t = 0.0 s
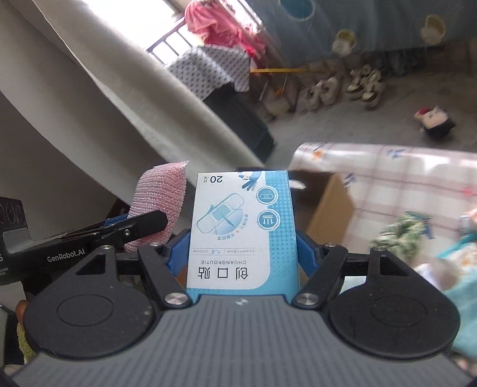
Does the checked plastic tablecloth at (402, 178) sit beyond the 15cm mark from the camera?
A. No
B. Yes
B
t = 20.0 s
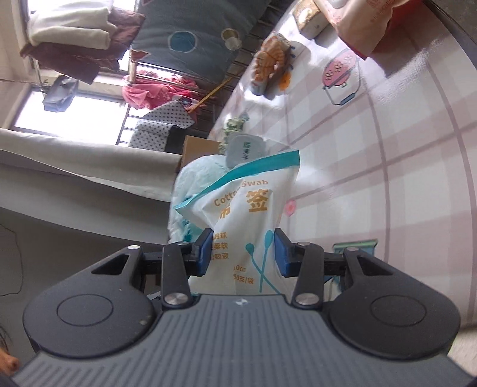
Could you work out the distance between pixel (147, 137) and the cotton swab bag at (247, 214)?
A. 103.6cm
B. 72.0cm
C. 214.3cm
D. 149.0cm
D
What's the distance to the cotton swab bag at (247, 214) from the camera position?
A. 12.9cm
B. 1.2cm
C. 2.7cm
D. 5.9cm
A
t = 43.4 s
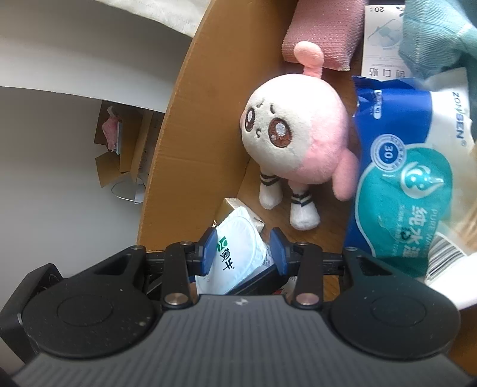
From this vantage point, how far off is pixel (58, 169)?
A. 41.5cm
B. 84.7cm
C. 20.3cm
B
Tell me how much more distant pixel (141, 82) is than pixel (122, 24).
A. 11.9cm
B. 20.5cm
A
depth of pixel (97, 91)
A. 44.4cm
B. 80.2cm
A
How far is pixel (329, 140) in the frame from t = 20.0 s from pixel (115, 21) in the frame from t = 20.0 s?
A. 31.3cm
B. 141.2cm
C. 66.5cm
B
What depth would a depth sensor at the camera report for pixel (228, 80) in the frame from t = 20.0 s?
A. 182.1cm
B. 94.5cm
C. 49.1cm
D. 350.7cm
A
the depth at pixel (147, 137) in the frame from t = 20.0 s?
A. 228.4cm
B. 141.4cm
B
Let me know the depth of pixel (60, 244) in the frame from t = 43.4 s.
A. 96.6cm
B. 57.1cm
A
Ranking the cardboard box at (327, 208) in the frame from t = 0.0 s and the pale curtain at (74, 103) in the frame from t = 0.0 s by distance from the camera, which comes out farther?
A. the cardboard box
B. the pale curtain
B
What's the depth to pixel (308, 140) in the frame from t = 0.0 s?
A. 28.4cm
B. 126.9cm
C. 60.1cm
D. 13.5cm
B
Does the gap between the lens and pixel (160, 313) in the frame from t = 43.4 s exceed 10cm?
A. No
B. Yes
A
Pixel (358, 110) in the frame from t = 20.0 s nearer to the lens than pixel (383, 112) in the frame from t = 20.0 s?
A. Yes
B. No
B
